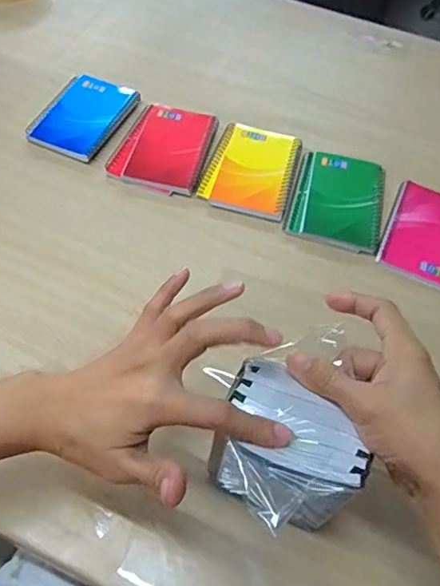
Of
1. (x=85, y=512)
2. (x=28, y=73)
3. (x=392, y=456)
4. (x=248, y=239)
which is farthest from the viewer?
(x=28, y=73)

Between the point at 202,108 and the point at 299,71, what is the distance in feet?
0.565

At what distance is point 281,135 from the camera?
65.2 cm

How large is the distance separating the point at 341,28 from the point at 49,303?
0.632 m

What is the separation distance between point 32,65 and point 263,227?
16.28 inches

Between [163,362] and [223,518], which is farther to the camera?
[223,518]

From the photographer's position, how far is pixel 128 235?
1.867 feet

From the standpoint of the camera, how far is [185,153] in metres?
0.615

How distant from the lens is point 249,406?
32.3 centimetres

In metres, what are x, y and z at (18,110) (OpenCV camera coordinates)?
(-0.256, -0.232, 0.653)

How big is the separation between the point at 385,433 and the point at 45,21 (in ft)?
2.515

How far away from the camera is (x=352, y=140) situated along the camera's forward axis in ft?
2.211

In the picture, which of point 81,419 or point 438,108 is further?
point 438,108

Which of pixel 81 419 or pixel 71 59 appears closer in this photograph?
pixel 81 419

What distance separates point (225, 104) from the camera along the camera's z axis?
68.9 cm

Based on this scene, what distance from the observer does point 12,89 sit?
26.66 inches

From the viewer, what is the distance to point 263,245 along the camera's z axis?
0.567m

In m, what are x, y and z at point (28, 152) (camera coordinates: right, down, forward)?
(-0.229, -0.168, 0.615)

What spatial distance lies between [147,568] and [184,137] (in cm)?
46.0

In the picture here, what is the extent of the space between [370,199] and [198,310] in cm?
36.1

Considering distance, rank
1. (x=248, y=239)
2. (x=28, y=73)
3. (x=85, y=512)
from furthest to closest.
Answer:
(x=28, y=73), (x=248, y=239), (x=85, y=512)

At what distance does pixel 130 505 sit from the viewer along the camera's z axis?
1.337 ft

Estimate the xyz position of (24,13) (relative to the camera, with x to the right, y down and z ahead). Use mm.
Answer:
(-301, -430, 785)
